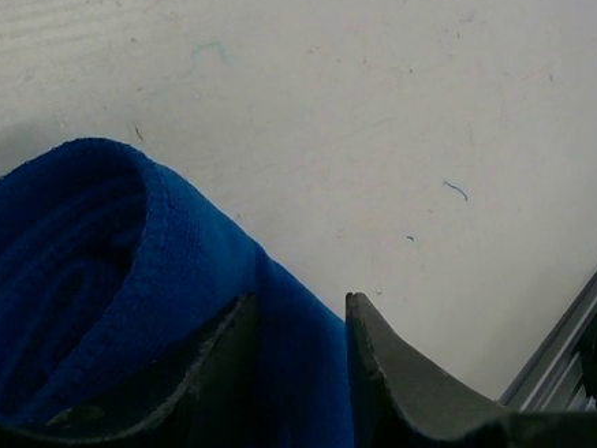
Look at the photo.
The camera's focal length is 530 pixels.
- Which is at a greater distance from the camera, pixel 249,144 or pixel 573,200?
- pixel 573,200
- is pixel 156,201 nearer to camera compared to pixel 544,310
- yes
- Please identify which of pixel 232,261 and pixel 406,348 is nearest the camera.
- pixel 406,348
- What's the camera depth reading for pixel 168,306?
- 11.7 cm
